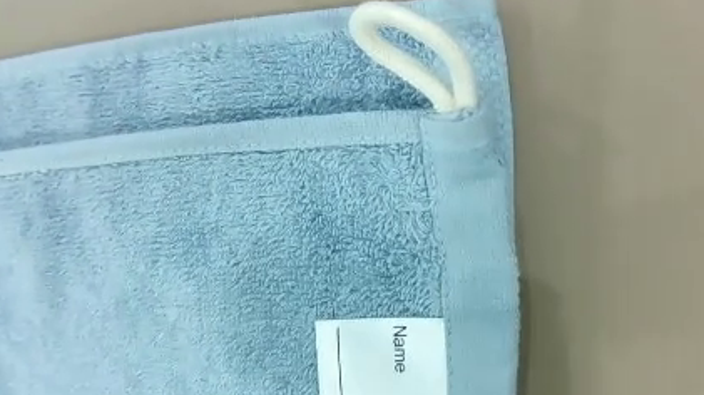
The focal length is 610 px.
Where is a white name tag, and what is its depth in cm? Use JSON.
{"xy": [382, 375], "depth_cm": 16.2}
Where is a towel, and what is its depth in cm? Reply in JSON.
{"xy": [186, 287], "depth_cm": 16.7}
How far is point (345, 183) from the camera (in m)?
0.155
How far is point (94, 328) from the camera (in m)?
0.174
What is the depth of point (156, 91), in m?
0.157
